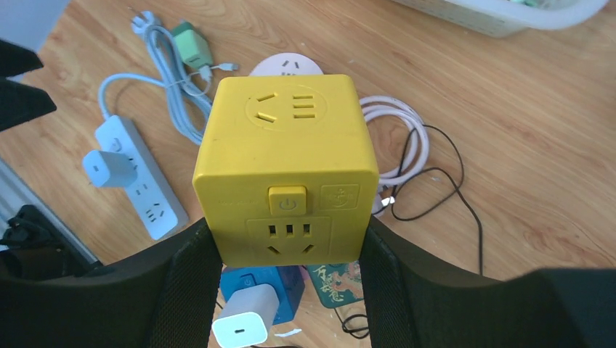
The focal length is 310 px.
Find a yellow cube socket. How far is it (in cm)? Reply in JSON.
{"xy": [285, 179], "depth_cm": 9.4}
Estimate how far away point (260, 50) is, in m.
0.392
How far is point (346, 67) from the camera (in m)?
0.365
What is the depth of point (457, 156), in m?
0.331
